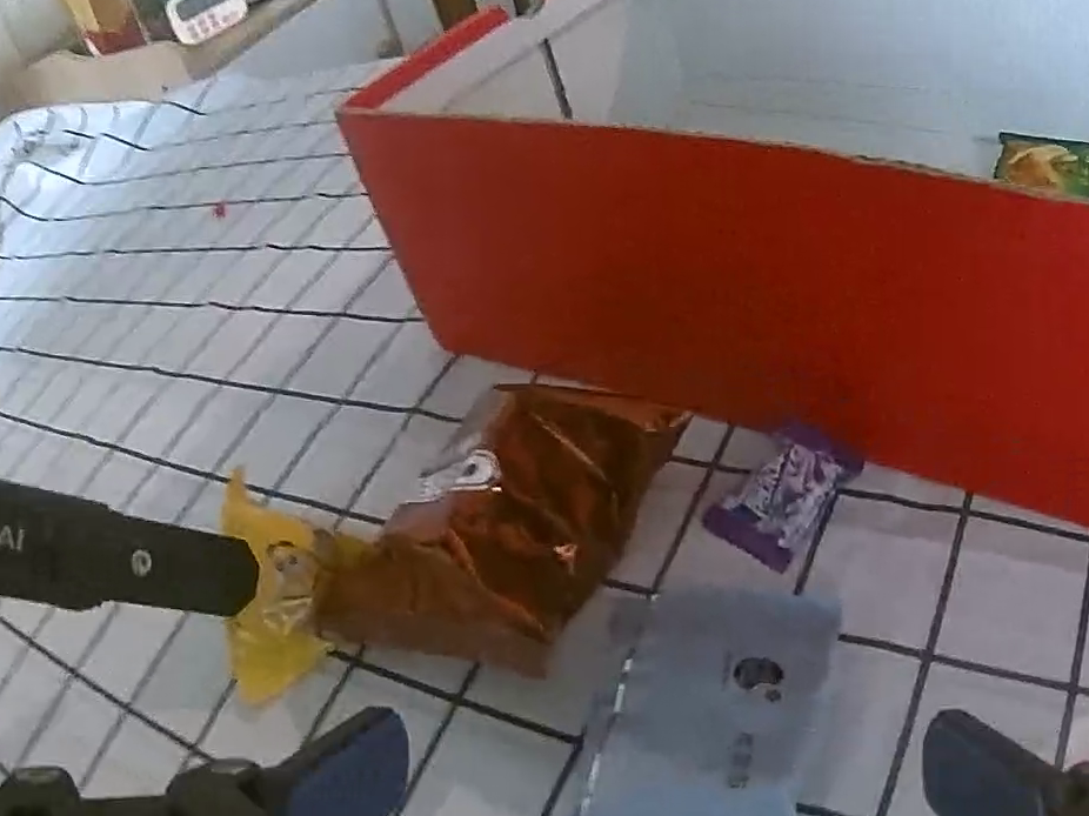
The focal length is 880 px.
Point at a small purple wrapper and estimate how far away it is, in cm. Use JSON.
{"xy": [782, 502], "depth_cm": 24.2}
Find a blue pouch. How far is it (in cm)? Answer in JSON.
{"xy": [730, 709], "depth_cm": 20.1}
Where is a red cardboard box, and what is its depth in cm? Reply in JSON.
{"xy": [710, 184], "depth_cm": 19.2}
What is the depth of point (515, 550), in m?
0.208
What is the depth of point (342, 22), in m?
0.802
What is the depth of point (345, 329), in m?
0.350
